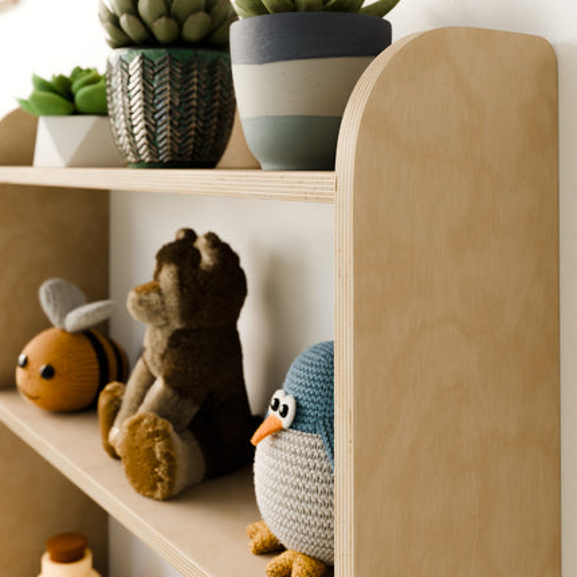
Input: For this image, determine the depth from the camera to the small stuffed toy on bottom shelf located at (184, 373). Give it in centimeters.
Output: 113.7 cm
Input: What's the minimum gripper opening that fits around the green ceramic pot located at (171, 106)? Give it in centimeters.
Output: 12.1 cm
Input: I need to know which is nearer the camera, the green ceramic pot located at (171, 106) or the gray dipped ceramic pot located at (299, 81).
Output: the gray dipped ceramic pot
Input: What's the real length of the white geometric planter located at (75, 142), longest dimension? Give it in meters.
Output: 0.084 m
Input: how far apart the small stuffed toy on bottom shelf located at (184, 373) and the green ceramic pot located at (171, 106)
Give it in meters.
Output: 0.261 m
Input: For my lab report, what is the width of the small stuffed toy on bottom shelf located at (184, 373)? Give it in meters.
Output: 0.132 m
